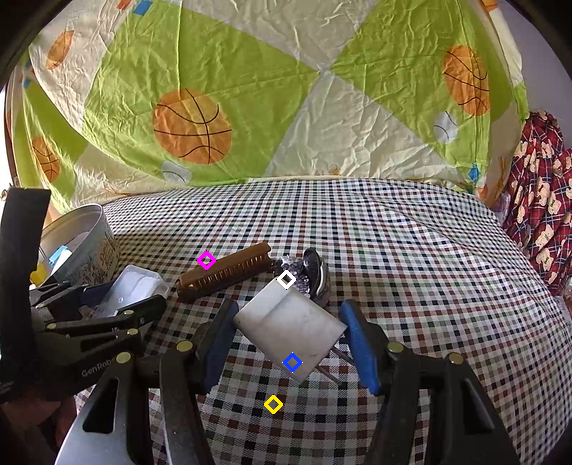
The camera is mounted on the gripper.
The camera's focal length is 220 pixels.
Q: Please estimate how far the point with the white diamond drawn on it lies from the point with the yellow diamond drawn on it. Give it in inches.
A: 3.8
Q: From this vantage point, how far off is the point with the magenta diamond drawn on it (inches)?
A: 9.4
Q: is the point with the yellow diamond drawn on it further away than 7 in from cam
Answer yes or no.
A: no
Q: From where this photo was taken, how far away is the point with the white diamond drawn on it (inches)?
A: 7.0
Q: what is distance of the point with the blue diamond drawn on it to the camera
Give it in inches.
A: 3.6
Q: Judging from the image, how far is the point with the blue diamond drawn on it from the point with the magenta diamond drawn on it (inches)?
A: 7.1
